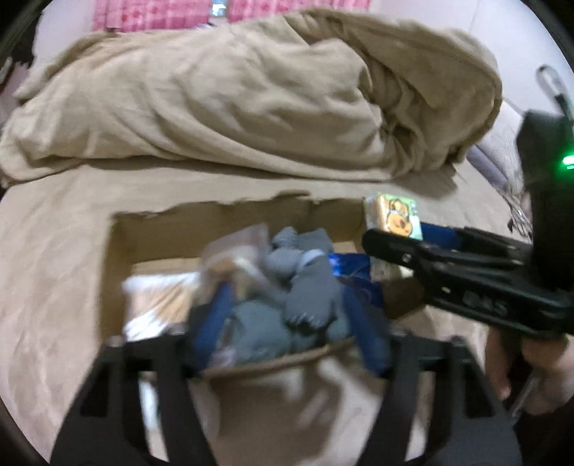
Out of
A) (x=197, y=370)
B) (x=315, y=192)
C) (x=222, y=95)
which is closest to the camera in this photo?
(x=197, y=370)

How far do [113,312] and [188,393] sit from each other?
120 mm

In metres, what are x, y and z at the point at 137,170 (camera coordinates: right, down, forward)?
(-0.222, -0.093, 0.268)

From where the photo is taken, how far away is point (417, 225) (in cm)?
14.9

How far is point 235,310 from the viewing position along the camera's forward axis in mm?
147

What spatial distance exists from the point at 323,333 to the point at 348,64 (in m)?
0.34

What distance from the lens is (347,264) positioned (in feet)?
0.69

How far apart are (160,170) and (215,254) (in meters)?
0.21

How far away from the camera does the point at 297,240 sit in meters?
0.19

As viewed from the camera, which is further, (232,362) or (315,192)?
(315,192)

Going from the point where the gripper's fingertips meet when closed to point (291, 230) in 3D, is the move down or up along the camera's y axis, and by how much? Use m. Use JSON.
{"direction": "up", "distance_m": 0.037}

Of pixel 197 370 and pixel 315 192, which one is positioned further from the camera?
pixel 315 192

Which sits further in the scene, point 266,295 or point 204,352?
point 266,295

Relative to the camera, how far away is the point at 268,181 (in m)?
0.31

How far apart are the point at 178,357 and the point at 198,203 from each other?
126 millimetres

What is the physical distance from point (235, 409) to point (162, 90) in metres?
0.37

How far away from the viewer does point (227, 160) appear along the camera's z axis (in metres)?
0.29

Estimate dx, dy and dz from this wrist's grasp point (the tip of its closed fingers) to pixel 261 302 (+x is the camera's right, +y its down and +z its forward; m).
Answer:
(-0.017, 0.016, 0.023)

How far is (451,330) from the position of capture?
210 mm

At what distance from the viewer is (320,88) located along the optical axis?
0.24 meters

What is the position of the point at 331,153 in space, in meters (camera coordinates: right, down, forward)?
(0.070, -0.119, 0.315)

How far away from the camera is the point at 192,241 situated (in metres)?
0.19

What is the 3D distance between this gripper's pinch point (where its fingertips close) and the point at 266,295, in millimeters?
31

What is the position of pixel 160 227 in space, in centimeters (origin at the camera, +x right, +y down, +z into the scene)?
(-10.5, -0.5, 16.5)

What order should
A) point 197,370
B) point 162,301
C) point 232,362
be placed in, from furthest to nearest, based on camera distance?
point 162,301 > point 232,362 > point 197,370

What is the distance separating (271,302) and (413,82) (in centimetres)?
39.2

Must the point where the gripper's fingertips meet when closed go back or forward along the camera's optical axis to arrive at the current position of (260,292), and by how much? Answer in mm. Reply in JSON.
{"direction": "forward", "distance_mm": 26}
